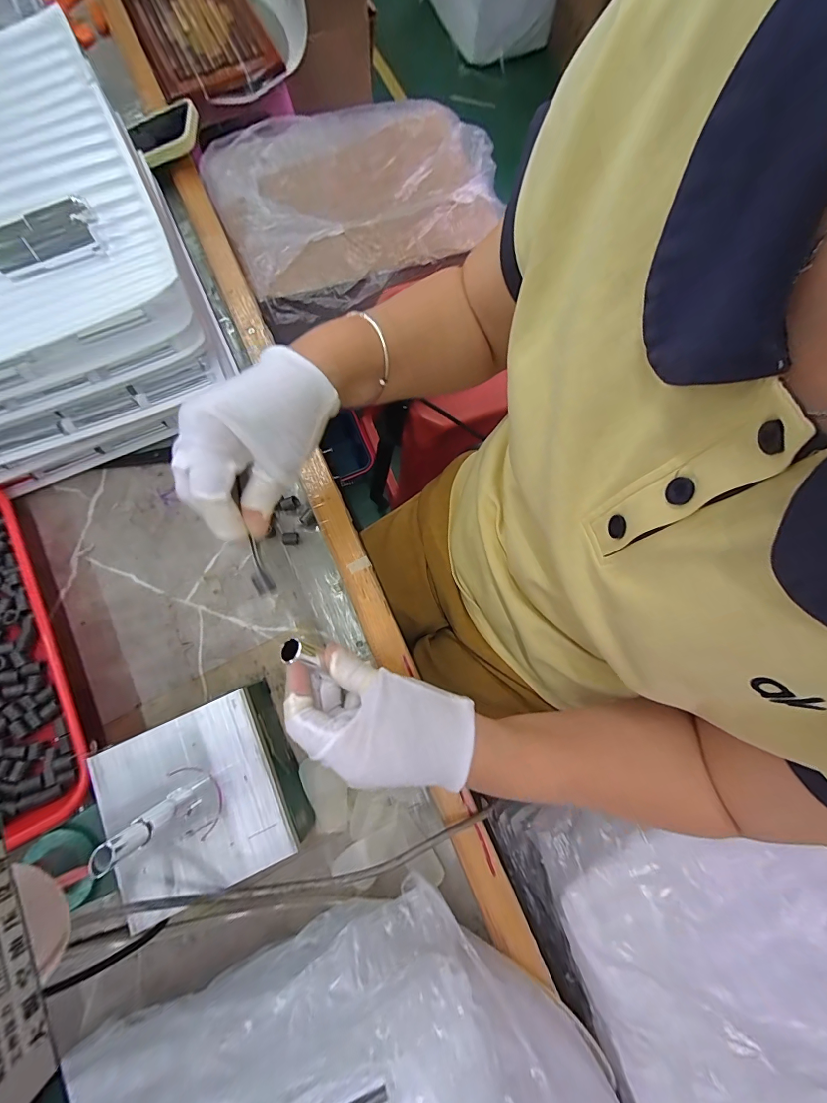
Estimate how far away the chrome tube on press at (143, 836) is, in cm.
24.7
